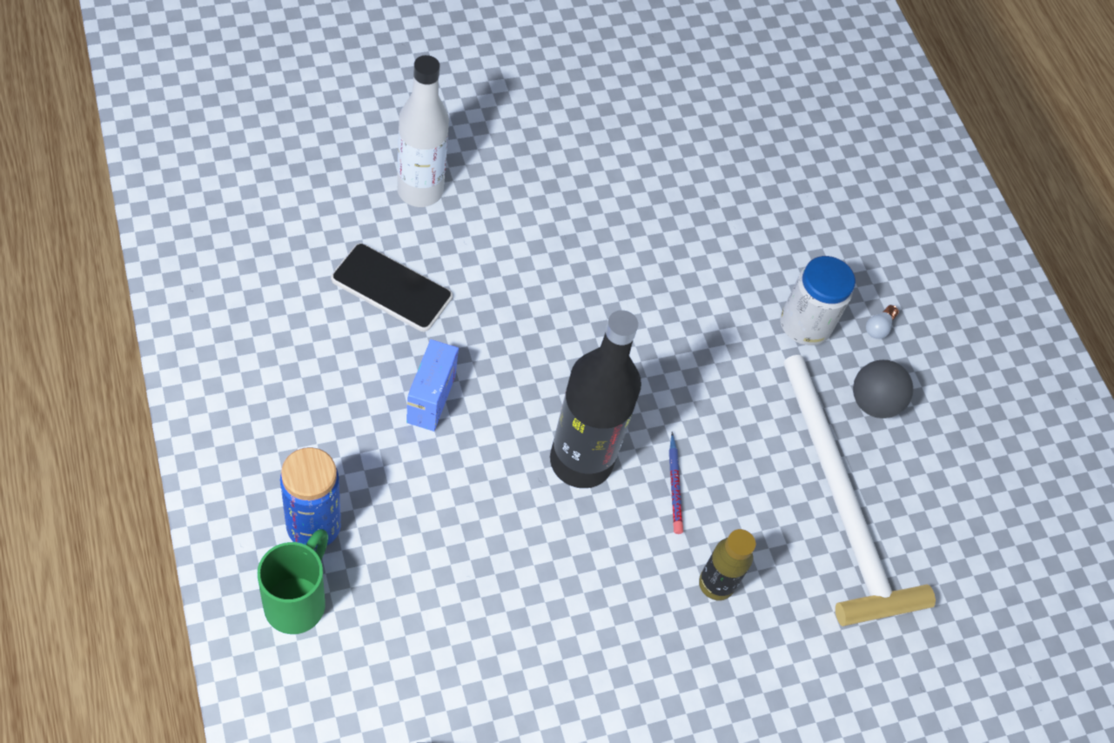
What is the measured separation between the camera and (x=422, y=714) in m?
1.420

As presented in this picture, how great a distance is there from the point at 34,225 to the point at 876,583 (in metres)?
1.939

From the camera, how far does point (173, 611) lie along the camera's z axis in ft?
7.826

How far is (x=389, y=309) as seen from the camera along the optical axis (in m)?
1.654

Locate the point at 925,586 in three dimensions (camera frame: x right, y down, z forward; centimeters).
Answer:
(41.6, 24.3, 153.6)

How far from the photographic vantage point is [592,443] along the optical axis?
1.474 m

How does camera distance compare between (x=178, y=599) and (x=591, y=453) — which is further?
(x=178, y=599)

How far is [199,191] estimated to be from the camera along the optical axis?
1.717 m

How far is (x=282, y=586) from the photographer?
1467mm

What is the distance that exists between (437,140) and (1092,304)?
1.871 meters

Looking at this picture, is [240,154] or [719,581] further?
[240,154]

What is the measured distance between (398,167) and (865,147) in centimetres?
65.3

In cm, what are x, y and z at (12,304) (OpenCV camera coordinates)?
(-106.0, -13.1, 265.2)

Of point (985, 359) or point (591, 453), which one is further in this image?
point (985, 359)

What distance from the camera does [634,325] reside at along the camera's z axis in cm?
133.4

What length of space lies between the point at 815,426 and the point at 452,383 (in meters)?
0.436

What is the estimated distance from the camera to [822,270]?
163.4cm
